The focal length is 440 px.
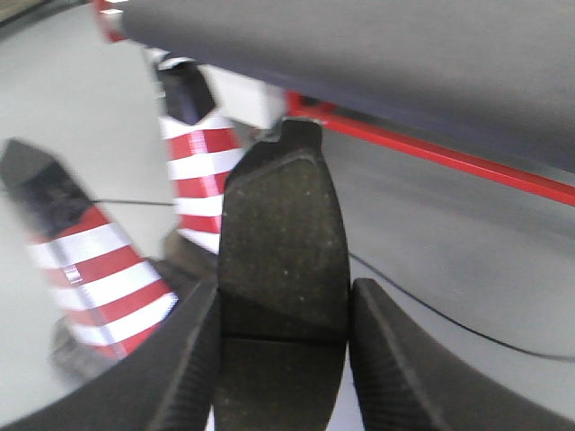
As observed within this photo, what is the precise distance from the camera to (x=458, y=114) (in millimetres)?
612

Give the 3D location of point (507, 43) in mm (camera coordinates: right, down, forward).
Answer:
(282, -202, 575)

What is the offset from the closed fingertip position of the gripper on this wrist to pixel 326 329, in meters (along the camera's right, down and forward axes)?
(0.010, 0.003, -0.006)

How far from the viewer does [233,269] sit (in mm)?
114

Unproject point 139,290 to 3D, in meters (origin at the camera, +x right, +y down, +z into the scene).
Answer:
(-0.289, 0.176, 0.877)

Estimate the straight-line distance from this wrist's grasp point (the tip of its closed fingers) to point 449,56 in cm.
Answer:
59.4

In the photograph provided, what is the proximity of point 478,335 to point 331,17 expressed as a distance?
984mm

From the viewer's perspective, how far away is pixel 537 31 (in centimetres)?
62.3

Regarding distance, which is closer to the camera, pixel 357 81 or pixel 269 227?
pixel 269 227

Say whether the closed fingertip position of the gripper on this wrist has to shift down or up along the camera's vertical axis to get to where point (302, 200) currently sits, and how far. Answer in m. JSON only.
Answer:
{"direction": "up", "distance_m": 0.030}

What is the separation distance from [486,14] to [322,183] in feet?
2.188

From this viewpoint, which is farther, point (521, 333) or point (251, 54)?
point (521, 333)

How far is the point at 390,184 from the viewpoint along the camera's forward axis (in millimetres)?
1670

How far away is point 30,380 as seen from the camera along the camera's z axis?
3.731 feet

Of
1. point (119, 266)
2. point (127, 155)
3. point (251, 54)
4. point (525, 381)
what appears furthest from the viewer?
point (127, 155)

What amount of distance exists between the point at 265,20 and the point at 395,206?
37.95 inches

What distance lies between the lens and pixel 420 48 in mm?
659

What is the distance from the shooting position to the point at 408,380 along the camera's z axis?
7.3cm

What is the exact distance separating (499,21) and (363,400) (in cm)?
66.6

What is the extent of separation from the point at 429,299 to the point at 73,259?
3.294 ft

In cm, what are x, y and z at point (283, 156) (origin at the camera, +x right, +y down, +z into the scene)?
(-0.1, -1.2, 11.9)

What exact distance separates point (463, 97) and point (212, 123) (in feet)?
1.661

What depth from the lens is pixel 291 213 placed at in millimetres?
115

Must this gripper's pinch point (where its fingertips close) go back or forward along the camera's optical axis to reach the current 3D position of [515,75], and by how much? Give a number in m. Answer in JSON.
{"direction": "forward", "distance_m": 0.498}

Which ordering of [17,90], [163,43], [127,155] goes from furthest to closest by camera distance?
[17,90] > [127,155] > [163,43]

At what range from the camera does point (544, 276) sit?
1.355 meters

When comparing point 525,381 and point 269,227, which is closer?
point 269,227
